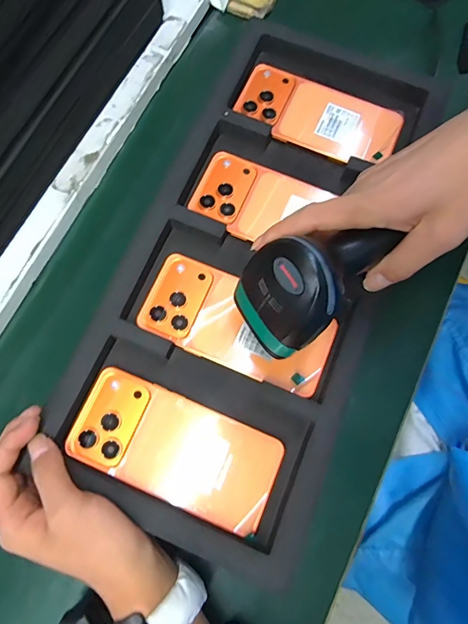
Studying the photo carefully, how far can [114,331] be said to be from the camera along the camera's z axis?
1.095 feet

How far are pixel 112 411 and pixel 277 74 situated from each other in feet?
1.21

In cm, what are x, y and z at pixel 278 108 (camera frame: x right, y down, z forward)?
(4.5, -20.6, 40.8)

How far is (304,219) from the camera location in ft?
0.88

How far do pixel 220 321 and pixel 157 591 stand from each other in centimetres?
20.1

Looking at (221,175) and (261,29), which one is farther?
(261,29)

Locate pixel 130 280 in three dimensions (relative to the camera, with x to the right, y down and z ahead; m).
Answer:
(-0.090, -0.028, 0.352)

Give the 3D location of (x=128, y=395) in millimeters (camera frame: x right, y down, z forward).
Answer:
(-86, 68, 328)

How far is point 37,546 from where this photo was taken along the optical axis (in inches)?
10.55

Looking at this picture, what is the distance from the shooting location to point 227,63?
0.45m

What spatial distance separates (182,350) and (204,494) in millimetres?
115

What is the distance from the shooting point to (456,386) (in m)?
0.46

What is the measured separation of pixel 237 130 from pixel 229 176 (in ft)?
0.17

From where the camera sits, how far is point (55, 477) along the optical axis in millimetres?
281

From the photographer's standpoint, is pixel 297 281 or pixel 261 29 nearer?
pixel 297 281

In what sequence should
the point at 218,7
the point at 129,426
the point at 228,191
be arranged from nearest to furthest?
1. the point at 129,426
2. the point at 228,191
3. the point at 218,7

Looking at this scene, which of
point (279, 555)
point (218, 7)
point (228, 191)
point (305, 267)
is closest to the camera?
point (305, 267)

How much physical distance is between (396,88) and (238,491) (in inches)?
16.37

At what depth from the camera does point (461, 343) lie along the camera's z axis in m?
0.48

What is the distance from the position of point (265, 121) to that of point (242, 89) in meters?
0.05

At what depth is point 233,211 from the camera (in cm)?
37.7

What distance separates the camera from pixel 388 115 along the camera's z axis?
408 mm
